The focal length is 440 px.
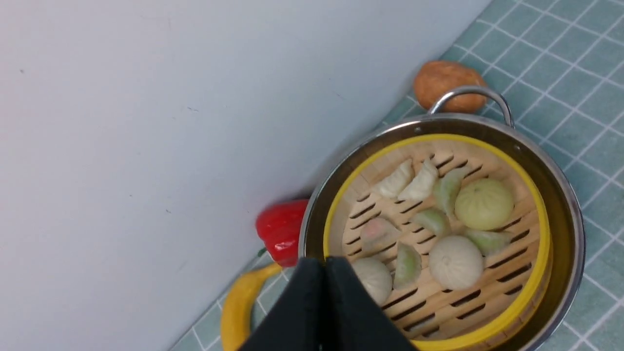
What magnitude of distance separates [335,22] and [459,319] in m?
0.32

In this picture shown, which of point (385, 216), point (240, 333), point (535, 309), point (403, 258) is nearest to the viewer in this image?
point (535, 309)

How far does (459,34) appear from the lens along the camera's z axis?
578 mm

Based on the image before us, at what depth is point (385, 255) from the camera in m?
0.47

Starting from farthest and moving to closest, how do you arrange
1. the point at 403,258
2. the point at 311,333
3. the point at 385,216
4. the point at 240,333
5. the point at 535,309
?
1. the point at 240,333
2. the point at 385,216
3. the point at 403,258
4. the point at 535,309
5. the point at 311,333

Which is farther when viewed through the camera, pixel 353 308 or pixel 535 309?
pixel 535 309

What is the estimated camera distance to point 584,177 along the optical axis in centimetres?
43.1

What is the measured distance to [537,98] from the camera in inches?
18.96

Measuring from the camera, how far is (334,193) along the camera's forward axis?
0.51 metres

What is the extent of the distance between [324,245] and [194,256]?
0.15 meters

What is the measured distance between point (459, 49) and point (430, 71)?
0.209 ft

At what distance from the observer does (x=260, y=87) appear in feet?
1.44

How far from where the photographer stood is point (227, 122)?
1.422 feet

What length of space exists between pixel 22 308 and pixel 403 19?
49.0 centimetres

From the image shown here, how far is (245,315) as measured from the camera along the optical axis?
55.2 cm

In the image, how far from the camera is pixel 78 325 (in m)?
0.46

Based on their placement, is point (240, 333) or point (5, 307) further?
point (240, 333)

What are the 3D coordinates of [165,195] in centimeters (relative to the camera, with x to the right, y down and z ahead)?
(-14.4, 1.4, 43.1)

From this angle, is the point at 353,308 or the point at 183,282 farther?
the point at 183,282

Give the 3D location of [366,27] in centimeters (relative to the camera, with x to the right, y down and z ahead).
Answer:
(5.8, -17.0, 48.7)

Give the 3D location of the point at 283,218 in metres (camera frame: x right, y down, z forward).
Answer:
(-0.036, 0.045, 0.527)

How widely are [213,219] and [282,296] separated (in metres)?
0.42

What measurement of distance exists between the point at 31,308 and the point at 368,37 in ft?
1.43
